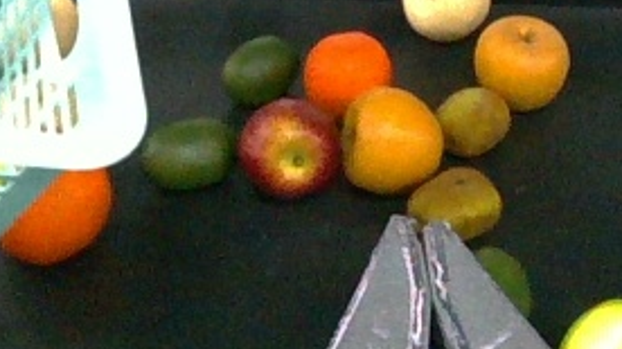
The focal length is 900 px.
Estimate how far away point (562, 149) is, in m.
0.775
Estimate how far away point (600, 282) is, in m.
0.647
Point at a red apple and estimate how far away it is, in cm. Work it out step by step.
Position in the image: (289, 151)
Edges: (237, 148), (339, 148)
Apparent span = 339 - 237 = 102 px
Real span ~ 7.9 cm
Depth = focal length * real span / apparent span = 900 * 7.9 / 102 = 69.7 cm
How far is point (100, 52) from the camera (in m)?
0.412
